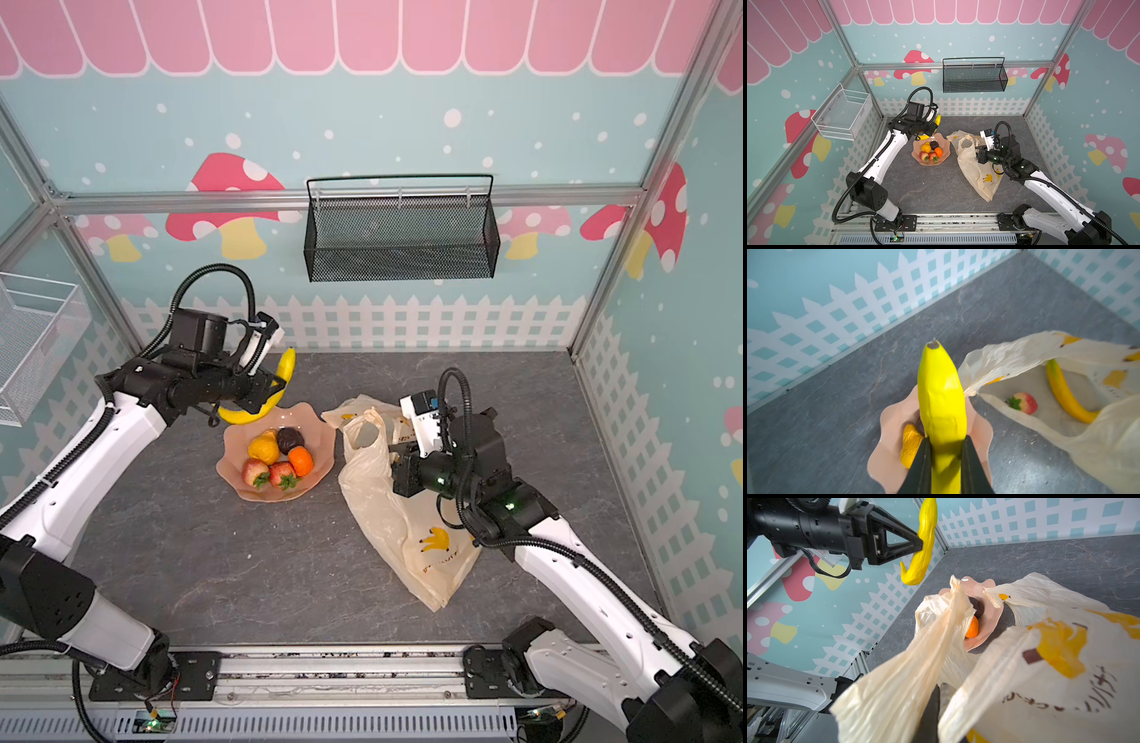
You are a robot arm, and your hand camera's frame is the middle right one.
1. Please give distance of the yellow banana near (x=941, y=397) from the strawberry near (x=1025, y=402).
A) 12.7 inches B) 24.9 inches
A) 12.7 inches
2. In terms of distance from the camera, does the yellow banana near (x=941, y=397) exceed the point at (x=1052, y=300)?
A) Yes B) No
B) No
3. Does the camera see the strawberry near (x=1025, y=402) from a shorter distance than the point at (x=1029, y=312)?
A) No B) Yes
B) Yes
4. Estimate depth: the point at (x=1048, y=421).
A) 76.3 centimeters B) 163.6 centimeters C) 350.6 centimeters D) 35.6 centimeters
D) 35.6 centimeters
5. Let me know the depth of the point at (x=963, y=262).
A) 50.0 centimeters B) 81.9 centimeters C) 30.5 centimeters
A) 50.0 centimeters
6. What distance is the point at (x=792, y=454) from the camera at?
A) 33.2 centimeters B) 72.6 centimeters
A) 33.2 centimeters
